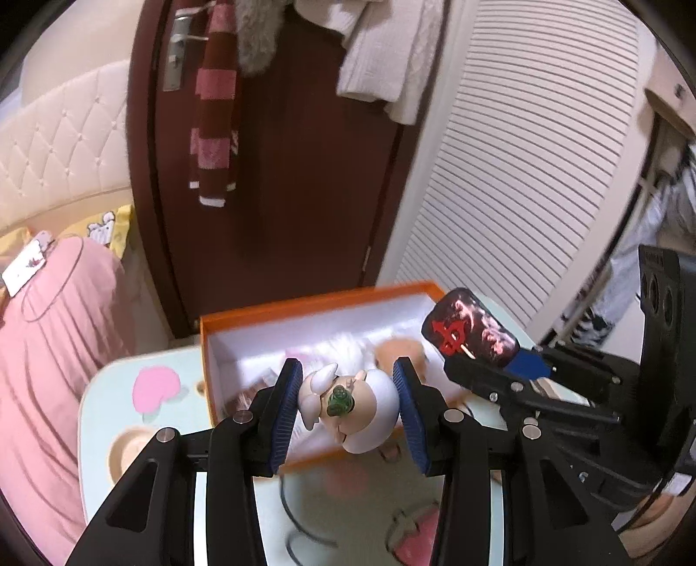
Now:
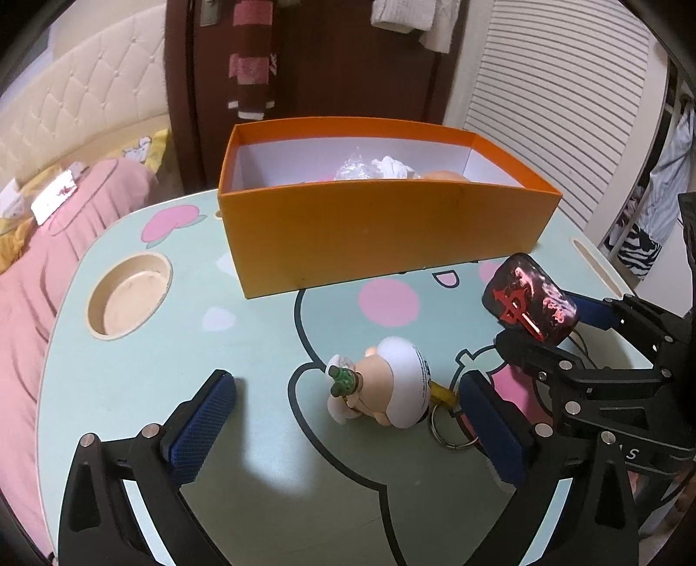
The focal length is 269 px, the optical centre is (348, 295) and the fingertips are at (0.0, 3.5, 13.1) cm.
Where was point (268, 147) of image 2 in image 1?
[235, 334]
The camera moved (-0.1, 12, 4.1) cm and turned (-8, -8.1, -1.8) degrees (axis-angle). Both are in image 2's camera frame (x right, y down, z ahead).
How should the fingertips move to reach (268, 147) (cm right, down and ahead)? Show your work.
In image 1: (235, 334)
Lens distortion: too large to triangulate
Depth ≈ 18.9 cm
Right of the camera ≈ -6.6 cm
Down from the camera ≈ -12.1 cm
From the fingertips = (right, down, depth) − fingertips = (-6.6, -12.1, 18.9) − (0.0, 3.5, 13.1) = (-6.6, -15.6, 5.8) cm
Would closing now pinch that exact spot? no
